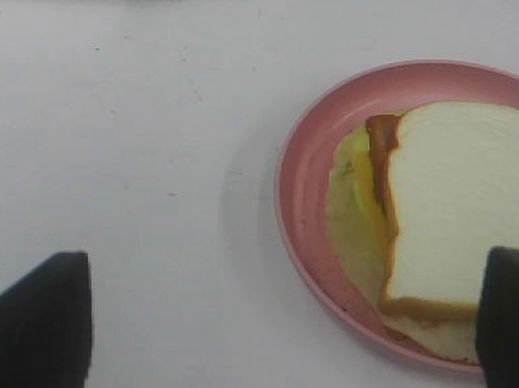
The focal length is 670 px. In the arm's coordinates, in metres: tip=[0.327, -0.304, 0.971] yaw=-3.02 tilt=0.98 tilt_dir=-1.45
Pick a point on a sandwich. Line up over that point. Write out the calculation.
Sandwich: at (475, 210)
Where the gripper would land: below the image
Gap right in the image: about 0.107 m
Gap up in the image: about 0.124 m
Image right, in the arm's axes = (cos(yaw), sin(yaw)) = (cos(-3.02), sin(-3.02)) = (-0.993, -0.121)
Image up, in the arm's axes = (-sin(yaw), cos(yaw)) = (0.121, -0.993)
Move = gap right * image right + gap up * image up = 0.107 * (-0.993, -0.121) + 0.124 * (0.121, -0.993) = (-0.091, -0.136) m
Goal = tip + move = (0.327, -0.304) + (-0.091, -0.136) = (0.236, -0.440) m
Length of the move = sqrt((-0.091)^2 + (-0.136)^2) = 0.164 m
Lined up before moving (within 0.02 m)? 0.164 >= 0.02, so no
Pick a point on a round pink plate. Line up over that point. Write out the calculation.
Round pink plate: at (306, 165)
Where the gripper would land: below the image
Gap right in the image: about 0.022 m
Gap up in the image: about 0.180 m
Image right, in the arm's axes = (cos(yaw), sin(yaw)) = (cos(-3.02), sin(-3.02)) = (-0.993, -0.121)
Image up, in the arm's axes = (-sin(yaw), cos(yaw)) = (0.121, -0.993)
Move = gap right * image right + gap up * image up = 0.022 * (-0.993, -0.121) + 0.180 * (0.121, -0.993) = (0.000, -0.181) m
Goal = tip + move = (0.327, -0.304) + (0.000, -0.181) = (0.327, -0.485) m
Length of the move = sqrt(0.000^2 + (-0.181)^2) = 0.181 m
Lined up before moving (within 0.02 m)? 0.181 >= 0.02, so no
